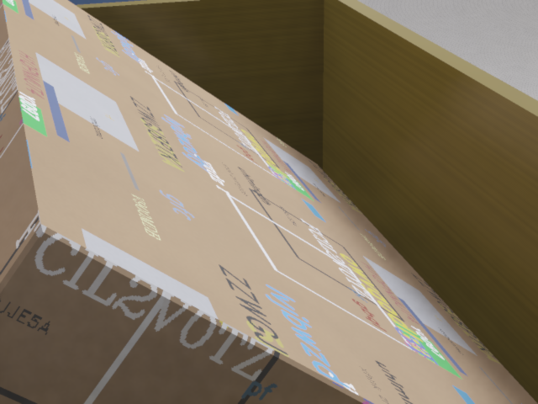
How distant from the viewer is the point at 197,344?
0.608 ft

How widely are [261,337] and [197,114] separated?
220mm

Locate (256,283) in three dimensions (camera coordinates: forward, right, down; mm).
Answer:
(227, -3, 18)

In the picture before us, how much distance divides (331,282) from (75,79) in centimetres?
9.8

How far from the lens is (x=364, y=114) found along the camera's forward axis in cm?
50.7

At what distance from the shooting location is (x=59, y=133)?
0.232 m

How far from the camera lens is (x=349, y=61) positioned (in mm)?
519

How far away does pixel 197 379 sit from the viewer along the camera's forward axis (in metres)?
0.188

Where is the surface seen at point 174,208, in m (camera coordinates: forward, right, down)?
(0.239, -0.022, 0.001)

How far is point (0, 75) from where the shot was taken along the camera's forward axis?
0.895 feet

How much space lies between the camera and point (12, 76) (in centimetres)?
25.8

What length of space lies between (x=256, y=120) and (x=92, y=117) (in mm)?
297

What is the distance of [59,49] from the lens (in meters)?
0.330

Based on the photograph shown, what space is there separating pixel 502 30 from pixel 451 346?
4.216 m

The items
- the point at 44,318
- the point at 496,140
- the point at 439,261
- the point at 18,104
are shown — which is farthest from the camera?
the point at 439,261

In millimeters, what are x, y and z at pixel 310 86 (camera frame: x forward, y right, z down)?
(564, 23, -65)

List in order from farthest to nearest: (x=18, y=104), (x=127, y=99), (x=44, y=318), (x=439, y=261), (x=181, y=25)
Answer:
(x=181, y=25) → (x=439, y=261) → (x=127, y=99) → (x=18, y=104) → (x=44, y=318)

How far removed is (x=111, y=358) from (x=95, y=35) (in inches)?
10.00

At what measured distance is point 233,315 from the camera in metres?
0.194

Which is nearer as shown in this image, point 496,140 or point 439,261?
point 496,140

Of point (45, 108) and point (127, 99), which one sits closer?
point (45, 108)

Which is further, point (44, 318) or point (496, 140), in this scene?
point (496, 140)

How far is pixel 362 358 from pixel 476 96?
18.3 cm
